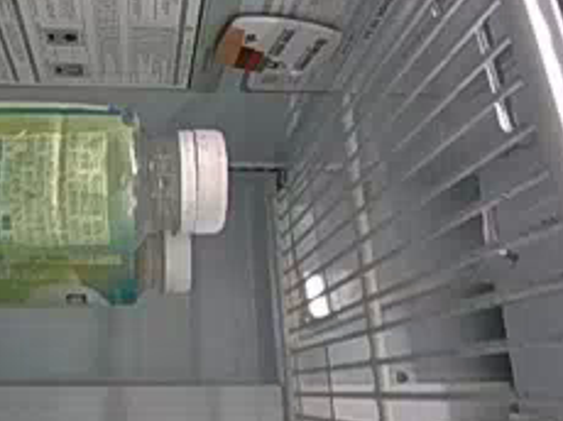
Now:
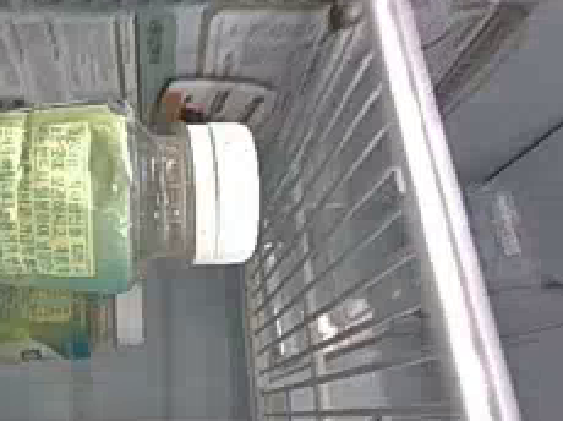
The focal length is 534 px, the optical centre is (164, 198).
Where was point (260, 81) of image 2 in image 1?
[327, 22]
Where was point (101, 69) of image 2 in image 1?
[165, 0]
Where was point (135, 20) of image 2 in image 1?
out of view
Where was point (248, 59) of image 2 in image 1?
out of view
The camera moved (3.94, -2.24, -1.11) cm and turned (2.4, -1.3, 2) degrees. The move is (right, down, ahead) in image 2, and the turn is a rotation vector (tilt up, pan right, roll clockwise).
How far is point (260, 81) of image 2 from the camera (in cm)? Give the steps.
Same point in image 1: (327, 22)
Lens distortion: small
Corrected for the turn = (327, 22) rotated by (-2.4, 1.3, -2) degrees = (332, 40)
Shift in x = 332 − 260 = 72 px
Pixels from centre = 332 − 164 = 168 px
Depth = (focal length × move right − pixels from centre × move ahead) / shift = (534 × 3.94 − 168 × (-1.11)) / 72 = (2103.96 − (-186.48)) / 72 = 2290.44 / 72 = 31.8 cm
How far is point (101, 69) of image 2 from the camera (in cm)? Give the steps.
Same point in image 1: (165, 0)
Lens distortion: small
Corrected for the turn = (165, 0) rotated by (-2.4, 1.3, -2) degrees = (171, 25)
Shift in x = 171 − 101 = 70 px
Pixels from centre = 171 − 164 = 7 px
Depth = (focal length × move right − pixels from centre × move ahead) / shift = (534 × 3.94 − 7 × (-1.11)) / 70 = (2103.96 − (-7.77)) / 70 = 2111.73 / 70 = 30.2 cm
